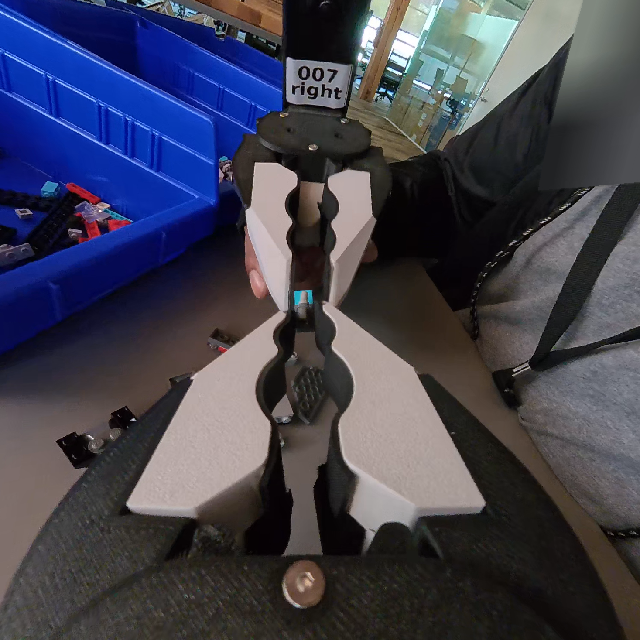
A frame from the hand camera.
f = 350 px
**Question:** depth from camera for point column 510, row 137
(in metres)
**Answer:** around 0.361 metres

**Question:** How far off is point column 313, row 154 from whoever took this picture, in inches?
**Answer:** around 8.6 inches

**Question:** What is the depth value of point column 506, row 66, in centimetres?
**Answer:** around 435.7 centimetres

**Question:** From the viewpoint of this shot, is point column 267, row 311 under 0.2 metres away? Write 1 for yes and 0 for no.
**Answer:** 0

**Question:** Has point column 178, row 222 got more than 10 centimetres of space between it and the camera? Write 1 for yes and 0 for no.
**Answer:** 1

